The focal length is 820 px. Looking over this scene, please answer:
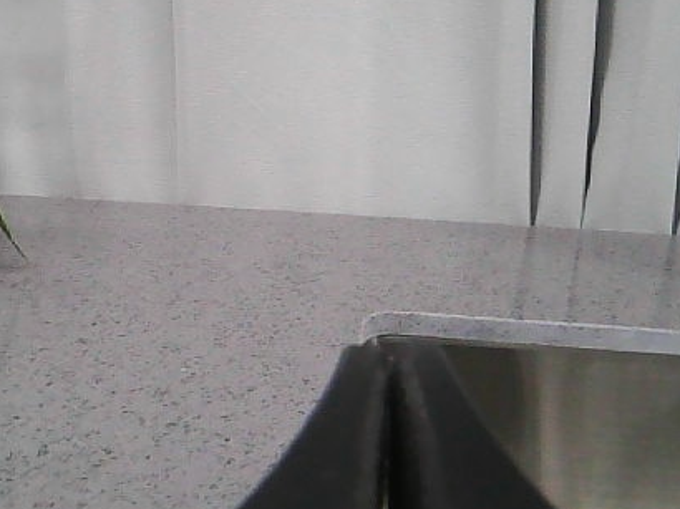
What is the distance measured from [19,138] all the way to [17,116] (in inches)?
0.68

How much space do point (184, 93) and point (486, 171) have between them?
0.238 metres

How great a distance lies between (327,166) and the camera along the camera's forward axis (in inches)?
24.91

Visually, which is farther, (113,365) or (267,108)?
(267,108)

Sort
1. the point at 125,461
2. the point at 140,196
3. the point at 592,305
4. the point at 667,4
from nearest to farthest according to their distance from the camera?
the point at 125,461, the point at 592,305, the point at 667,4, the point at 140,196

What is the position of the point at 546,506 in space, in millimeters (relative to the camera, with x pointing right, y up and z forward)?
(20, -24, 81)

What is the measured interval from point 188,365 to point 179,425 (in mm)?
52

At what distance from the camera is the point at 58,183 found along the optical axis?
0.655 m

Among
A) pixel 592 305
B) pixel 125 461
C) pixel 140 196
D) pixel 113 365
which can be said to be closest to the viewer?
pixel 125 461

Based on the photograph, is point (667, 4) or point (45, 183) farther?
point (45, 183)

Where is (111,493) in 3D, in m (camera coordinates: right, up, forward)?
(-0.086, -0.090, 0.323)

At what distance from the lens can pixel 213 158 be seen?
2.079 feet

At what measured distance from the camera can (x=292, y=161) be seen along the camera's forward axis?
2.075 feet

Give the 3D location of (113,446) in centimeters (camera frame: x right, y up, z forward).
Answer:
(-9.3, -7.9, 35.0)

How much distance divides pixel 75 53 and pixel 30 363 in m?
0.290

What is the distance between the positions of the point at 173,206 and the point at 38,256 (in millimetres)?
126

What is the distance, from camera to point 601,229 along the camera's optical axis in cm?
63.2

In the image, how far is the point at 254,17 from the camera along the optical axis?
1.940ft

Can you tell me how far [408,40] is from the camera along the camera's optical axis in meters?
0.594

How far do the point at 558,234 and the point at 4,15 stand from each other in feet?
1.477

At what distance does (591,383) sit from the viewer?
44.6 cm

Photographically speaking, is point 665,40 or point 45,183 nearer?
point 665,40

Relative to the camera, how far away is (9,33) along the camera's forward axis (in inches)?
24.37
